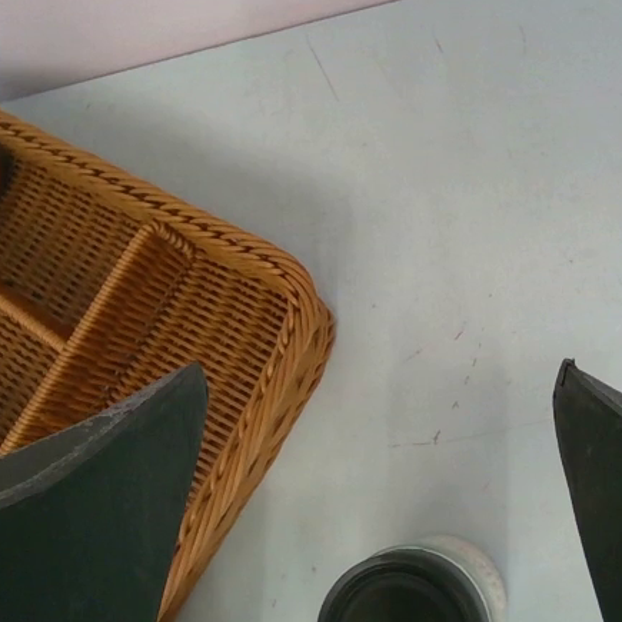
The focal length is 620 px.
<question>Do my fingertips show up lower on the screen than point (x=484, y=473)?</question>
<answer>no</answer>
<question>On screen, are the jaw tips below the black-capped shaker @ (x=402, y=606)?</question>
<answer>no</answer>
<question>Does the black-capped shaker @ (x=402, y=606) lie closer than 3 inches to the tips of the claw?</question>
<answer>no</answer>
